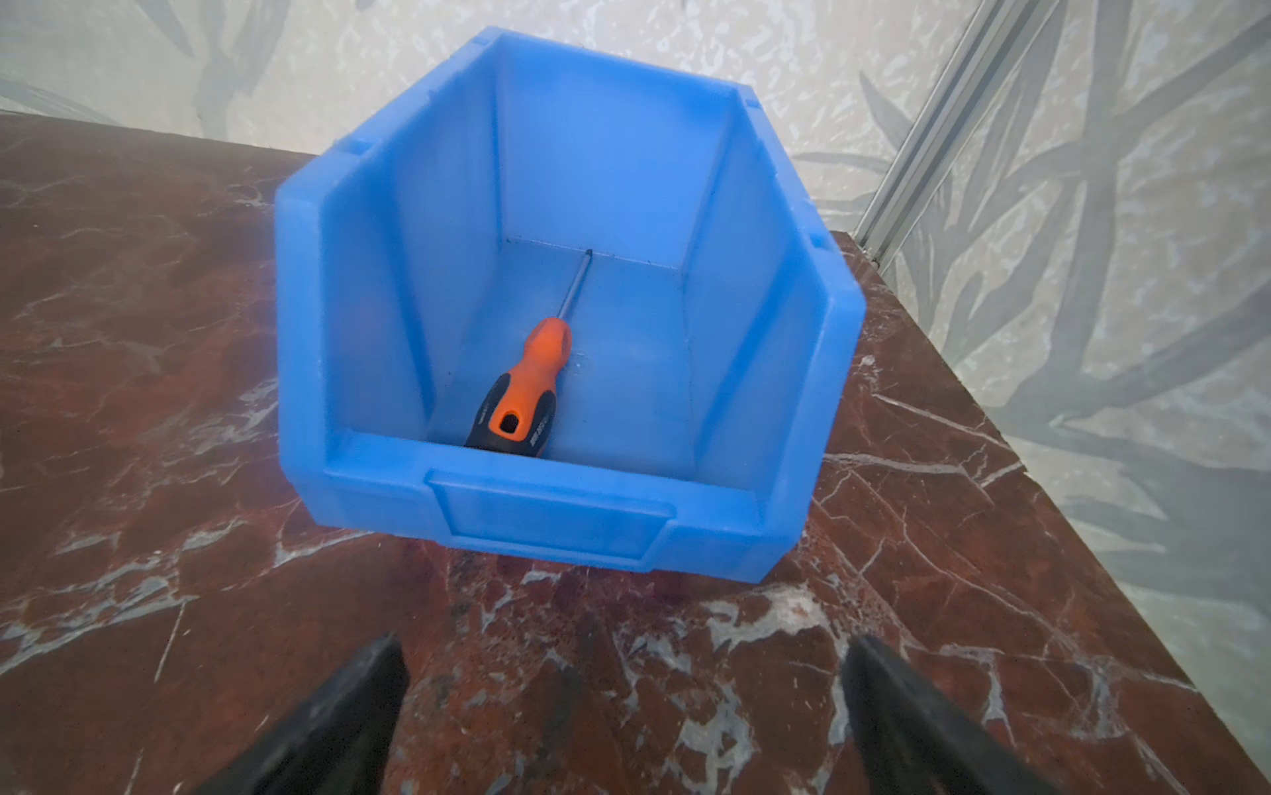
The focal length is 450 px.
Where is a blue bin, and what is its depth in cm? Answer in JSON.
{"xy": [549, 150], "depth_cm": 27.5}
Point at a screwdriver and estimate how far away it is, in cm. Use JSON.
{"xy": [518, 407], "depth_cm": 17.8}
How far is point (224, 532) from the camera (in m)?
0.164
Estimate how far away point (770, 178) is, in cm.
17.6
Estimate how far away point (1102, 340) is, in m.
0.286
